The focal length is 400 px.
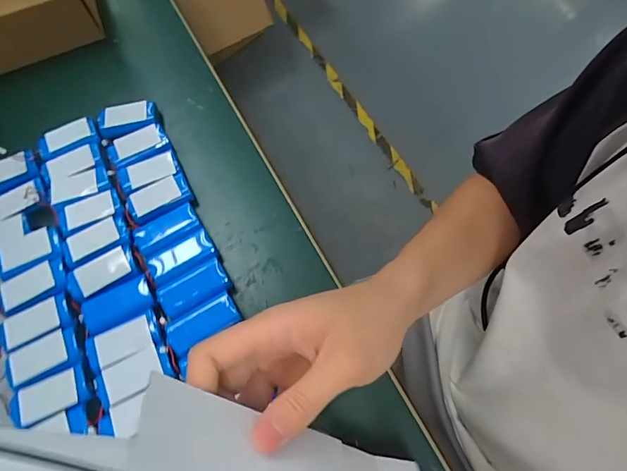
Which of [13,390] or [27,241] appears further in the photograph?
[27,241]

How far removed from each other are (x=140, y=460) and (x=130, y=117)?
41.4cm

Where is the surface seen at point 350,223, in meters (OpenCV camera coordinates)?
(0.116, -0.036, 1.247)

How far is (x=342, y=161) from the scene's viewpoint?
128.7cm

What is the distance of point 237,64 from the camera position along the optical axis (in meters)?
1.25

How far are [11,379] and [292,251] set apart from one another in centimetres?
28.1

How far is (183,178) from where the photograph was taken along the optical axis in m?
0.44

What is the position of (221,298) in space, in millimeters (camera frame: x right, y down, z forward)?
(-89, 61, 384)

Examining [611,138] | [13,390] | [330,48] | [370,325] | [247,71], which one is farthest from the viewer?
[330,48]

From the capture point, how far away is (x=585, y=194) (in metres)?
0.26

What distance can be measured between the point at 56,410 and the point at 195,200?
230 millimetres

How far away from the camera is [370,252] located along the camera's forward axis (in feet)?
4.11

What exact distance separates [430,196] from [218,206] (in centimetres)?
90.2

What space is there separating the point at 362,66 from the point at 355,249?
1.04 m

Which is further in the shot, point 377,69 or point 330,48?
point 377,69

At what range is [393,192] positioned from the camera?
1218mm

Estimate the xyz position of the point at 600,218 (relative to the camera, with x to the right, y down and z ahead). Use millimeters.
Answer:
(183, -11, 253)

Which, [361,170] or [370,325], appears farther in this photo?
[361,170]

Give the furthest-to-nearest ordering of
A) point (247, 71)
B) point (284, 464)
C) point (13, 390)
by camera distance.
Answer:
point (247, 71), point (13, 390), point (284, 464)

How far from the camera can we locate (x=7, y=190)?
449 millimetres

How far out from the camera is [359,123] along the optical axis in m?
1.33

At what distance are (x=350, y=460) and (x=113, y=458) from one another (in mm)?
136

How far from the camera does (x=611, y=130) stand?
0.852ft
